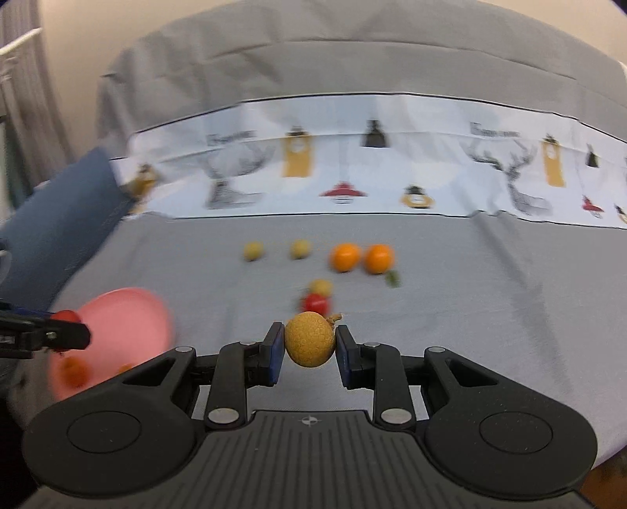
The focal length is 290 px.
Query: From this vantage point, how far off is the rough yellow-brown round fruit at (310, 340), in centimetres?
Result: 12.4 cm
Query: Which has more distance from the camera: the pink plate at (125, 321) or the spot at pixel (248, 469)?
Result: the pink plate at (125, 321)
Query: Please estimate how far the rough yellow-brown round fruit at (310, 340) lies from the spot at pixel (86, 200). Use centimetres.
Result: 59.0 cm
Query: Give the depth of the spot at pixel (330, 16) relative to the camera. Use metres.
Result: 0.468 m
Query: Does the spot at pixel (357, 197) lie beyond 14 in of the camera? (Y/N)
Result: Y
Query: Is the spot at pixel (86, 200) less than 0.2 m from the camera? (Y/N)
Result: N
